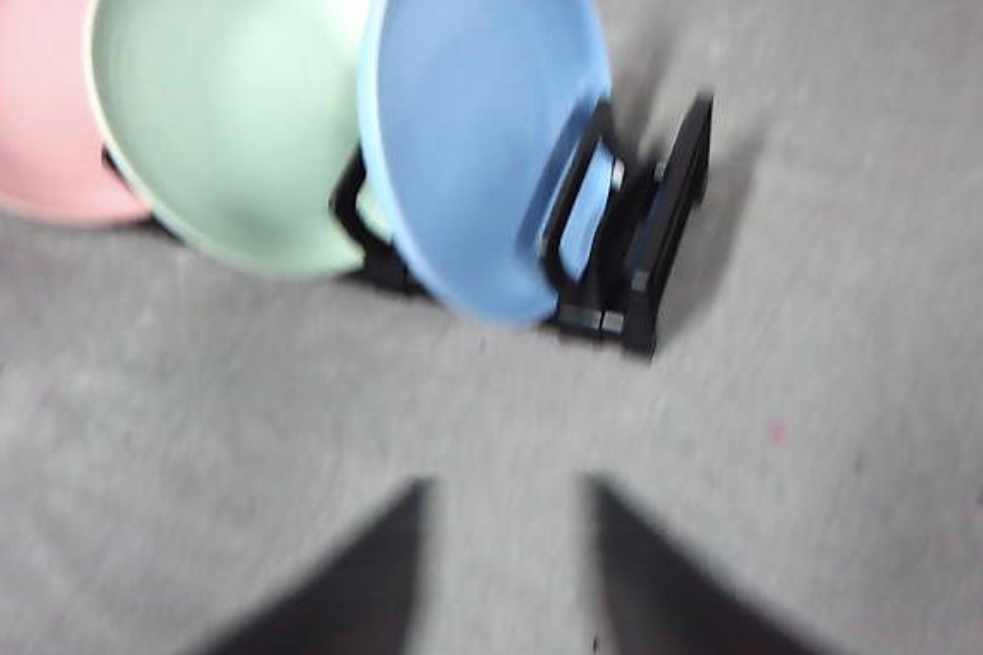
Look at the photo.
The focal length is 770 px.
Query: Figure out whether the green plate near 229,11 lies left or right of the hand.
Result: Pretty sure it's left.
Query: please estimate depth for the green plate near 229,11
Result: Around 425 mm.
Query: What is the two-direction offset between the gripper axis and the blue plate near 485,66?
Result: Move the gripper 10 mm left and 48 mm up.
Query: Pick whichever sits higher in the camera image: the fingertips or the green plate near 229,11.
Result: The green plate near 229,11 is higher in the camera image.
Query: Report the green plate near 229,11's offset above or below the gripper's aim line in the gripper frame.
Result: It's 72 mm up in the gripper's frame.
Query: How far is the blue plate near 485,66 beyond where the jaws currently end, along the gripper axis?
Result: 294 mm.
